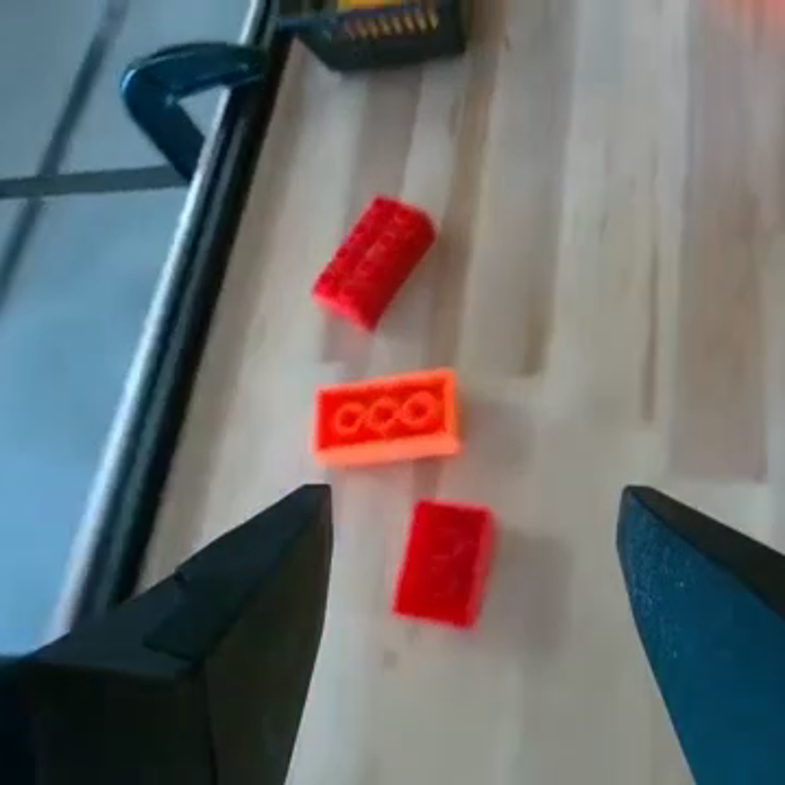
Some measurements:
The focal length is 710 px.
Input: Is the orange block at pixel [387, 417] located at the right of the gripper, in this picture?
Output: no
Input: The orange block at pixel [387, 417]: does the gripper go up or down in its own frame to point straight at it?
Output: Move down.
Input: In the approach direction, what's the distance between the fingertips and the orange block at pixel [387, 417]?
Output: Close to 19.9 centimetres.
